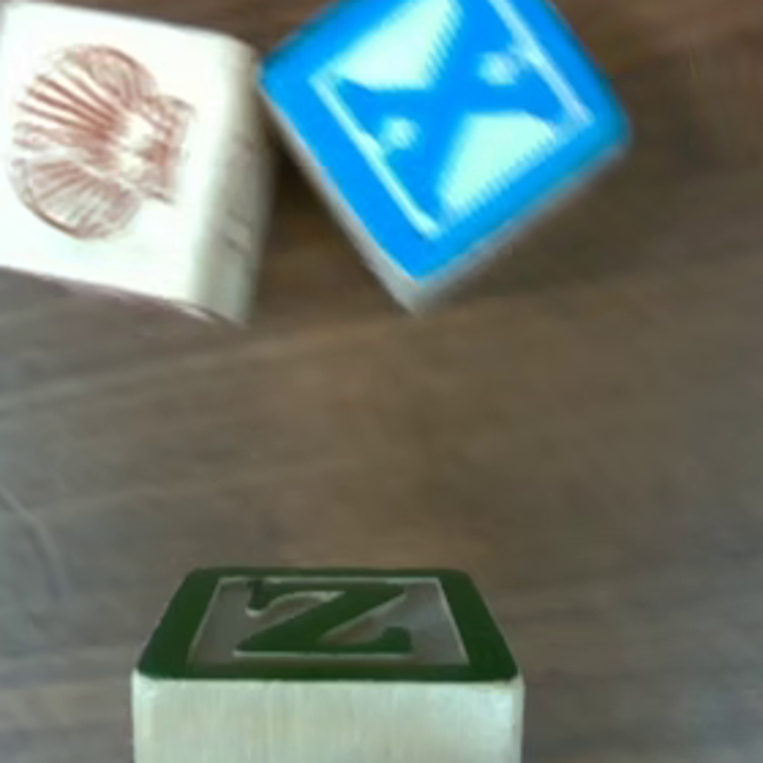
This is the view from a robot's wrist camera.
Input: In standard image pixel coordinates, would the check x(the red-brown shell drawing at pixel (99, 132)) < x(the blue cube at pixel (450, 115)) pass?
Output: yes
Input: If the arm must approach the blue cube at pixel (450, 115) from the side without crossing over the red-brown shell drawing in the image, should it come from the left or right?
Output: right
